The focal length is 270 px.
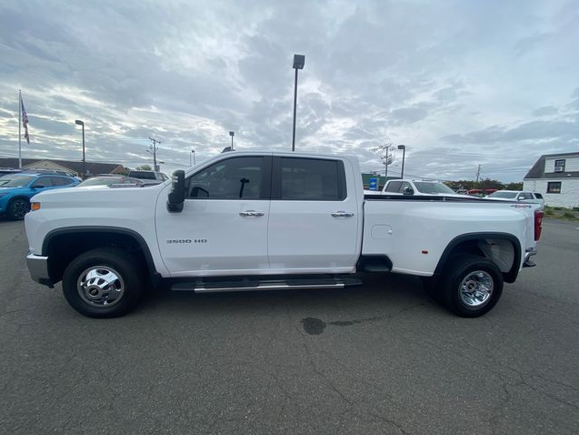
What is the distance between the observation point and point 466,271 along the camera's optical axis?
3452 mm

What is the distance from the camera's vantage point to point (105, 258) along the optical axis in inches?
122

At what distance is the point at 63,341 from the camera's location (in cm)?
279

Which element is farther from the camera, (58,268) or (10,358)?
(58,268)

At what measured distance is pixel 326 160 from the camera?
141 inches

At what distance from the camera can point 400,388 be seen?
2.30m

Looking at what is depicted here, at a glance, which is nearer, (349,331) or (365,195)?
(349,331)

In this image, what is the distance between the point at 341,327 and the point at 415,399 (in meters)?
1.11

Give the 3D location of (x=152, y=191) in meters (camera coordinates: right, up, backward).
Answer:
(-1.59, 0.30, -3.13)

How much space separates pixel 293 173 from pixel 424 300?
8.94ft

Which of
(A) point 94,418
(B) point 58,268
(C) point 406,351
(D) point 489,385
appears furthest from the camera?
(B) point 58,268

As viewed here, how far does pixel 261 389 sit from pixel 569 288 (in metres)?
5.66

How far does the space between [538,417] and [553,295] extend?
332 cm

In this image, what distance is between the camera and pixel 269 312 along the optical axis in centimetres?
349

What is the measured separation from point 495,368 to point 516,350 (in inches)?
20.1

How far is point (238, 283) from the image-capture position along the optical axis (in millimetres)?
3232

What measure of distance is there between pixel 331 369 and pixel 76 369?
2.29 m

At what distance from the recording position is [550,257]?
7.00 metres

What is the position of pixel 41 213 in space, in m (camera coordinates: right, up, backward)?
(-2.80, 0.05, -3.05)

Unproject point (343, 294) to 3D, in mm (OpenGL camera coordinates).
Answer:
(816, -1168, -4113)

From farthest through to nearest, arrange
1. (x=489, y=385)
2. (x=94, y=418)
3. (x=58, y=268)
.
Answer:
(x=58, y=268), (x=489, y=385), (x=94, y=418)

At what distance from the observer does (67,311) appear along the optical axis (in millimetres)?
3391
